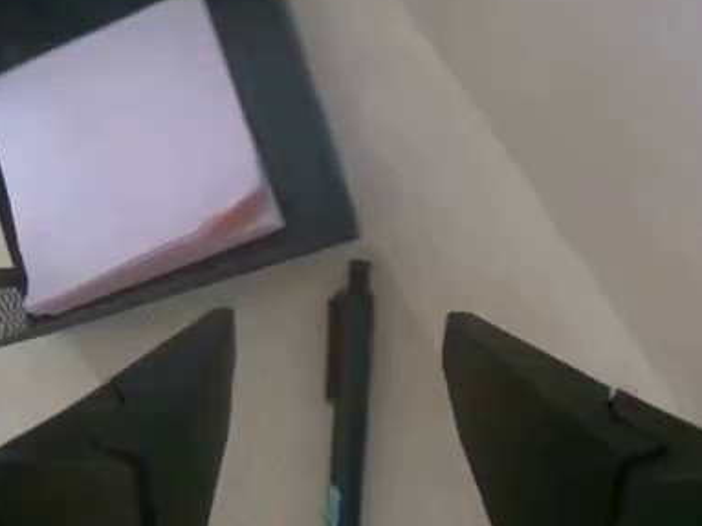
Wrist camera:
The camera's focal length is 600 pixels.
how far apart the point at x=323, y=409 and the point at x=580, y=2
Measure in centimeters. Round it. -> 14 centimeters
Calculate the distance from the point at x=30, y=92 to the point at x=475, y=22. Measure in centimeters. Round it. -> 13 centimeters
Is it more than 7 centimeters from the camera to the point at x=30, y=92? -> Yes
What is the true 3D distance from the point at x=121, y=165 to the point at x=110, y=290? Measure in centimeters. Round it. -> 3 centimeters
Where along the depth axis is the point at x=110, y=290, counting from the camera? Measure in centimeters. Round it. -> 16 centimeters
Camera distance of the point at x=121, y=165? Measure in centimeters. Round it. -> 16 centimeters
